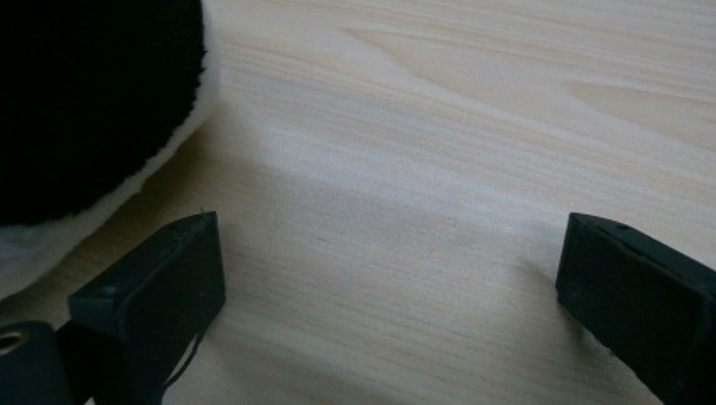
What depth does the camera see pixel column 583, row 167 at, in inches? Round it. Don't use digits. Five inches
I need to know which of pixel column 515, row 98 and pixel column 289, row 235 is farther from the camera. Pixel column 515, row 98
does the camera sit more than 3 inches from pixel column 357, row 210 Yes
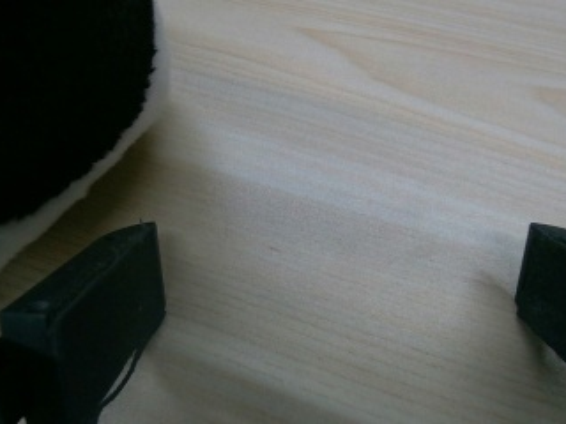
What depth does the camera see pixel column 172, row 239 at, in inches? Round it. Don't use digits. Four inches
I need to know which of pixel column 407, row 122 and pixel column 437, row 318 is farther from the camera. Pixel column 407, row 122
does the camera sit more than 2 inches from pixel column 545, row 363 Yes
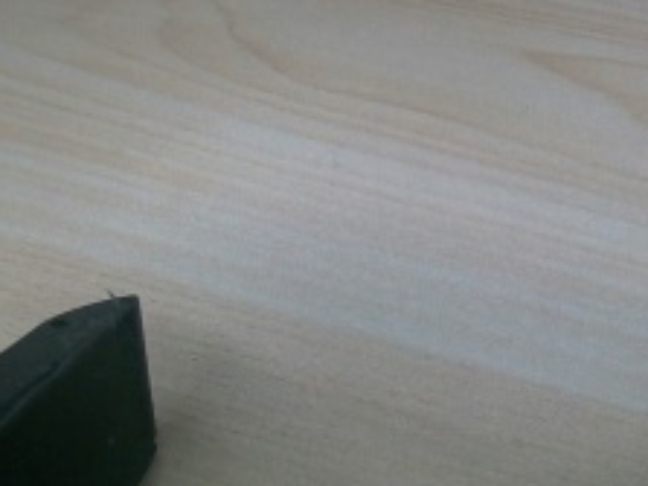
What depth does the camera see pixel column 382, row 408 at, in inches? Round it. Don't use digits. Four inches
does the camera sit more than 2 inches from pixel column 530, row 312 Yes
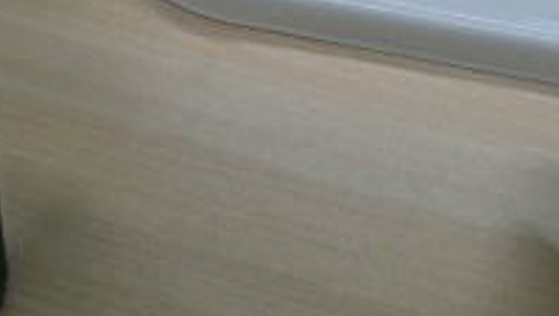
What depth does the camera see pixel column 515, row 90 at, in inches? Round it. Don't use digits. Five inches
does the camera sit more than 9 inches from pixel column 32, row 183 No
